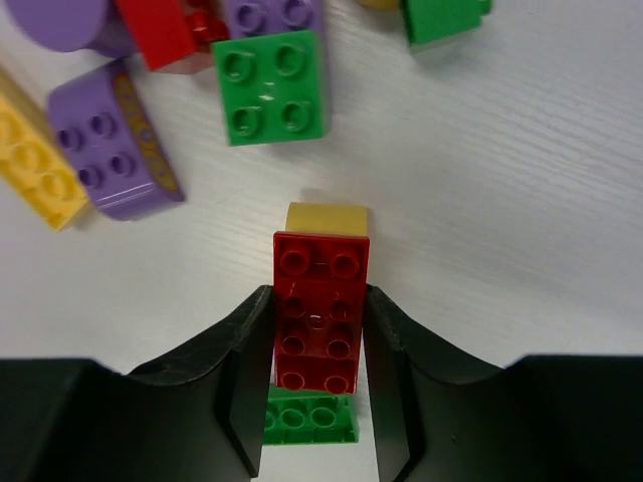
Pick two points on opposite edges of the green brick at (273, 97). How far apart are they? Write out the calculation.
Real size ≈ 3.0 cm
Edges: (266, 35), (279, 141)
Size in the image = √((279 − 266)² + (141 − 35)²) = 107 px
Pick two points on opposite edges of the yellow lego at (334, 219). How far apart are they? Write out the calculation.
Real size ≈ 2.9 cm
Edges: (288, 217), (367, 221)
Size in the image = √((367 − 288)² + (221 − 217)²) = 79 px
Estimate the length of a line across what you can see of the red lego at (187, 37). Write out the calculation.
Real size ≈ 3.1 cm
Edges: (133, 37), (228, 37)
Size in the image = 228 − 133 = 95 px
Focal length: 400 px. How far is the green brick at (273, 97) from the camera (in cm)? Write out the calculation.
Distance from the camera = focal length × real size / size in the image = 400 × 3.0 / 107 = 11.2 cm
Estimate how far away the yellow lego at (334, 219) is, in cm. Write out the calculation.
Distance from the camera = focal length × real size / size in the image = 400 × 2.9 / 79 = 14.7 cm
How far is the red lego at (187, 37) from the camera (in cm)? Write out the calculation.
Distance from the camera = focal length × real size / size in the image = 400 × 3.1 / 95 = 13.1 cm
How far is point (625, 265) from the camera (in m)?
0.160
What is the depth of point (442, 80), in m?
0.146
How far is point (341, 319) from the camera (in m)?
0.134
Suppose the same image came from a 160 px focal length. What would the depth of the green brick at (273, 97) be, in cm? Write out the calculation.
Distance from the camera = focal length × real size / size in the image = 160 × 3.0 / 107 = 4.5 cm
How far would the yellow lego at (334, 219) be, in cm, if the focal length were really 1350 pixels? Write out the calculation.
Distance from the camera = focal length × real size / size in the image = 1350 × 2.9 / 79 = 49.6 cm
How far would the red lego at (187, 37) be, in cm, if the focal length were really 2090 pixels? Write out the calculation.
Distance from the camera = focal length × real size / size in the image = 2090 × 3.1 / 95 = 68.2 cm
